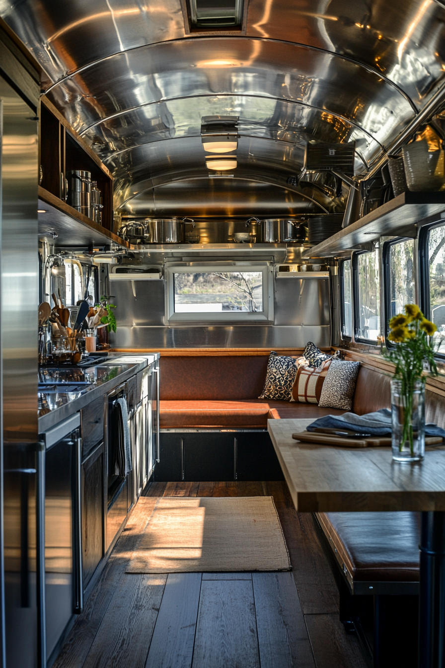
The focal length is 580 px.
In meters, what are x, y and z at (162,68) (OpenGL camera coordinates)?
(-0.35, 1.53, -3.35)

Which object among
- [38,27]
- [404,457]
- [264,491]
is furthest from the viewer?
[264,491]

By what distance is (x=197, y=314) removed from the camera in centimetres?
592

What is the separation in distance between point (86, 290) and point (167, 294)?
85cm

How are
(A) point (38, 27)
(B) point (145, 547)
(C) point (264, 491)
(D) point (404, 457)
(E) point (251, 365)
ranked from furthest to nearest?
(E) point (251, 365) → (C) point (264, 491) → (B) point (145, 547) → (A) point (38, 27) → (D) point (404, 457)

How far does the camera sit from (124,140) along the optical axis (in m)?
4.53

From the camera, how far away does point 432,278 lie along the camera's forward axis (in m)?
3.68

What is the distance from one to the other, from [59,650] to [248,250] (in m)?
4.30

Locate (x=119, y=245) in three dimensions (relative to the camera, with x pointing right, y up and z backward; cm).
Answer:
(-79, 68, -450)

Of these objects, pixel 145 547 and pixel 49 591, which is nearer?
pixel 49 591

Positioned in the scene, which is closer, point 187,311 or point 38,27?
point 38,27

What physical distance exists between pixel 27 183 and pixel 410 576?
5.68 feet

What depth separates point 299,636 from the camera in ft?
7.89

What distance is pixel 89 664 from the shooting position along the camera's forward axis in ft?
7.27

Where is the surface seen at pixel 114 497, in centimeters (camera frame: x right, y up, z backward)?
(-56, -86, -305)

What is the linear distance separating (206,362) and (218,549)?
8.15ft

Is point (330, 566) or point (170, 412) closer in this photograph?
point (330, 566)

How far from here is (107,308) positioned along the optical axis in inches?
227

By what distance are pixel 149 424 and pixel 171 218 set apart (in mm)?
2352

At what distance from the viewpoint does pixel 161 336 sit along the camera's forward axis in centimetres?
595

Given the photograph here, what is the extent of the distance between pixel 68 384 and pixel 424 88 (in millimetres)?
2353

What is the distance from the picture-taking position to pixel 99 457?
8.87ft

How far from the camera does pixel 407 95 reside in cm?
320
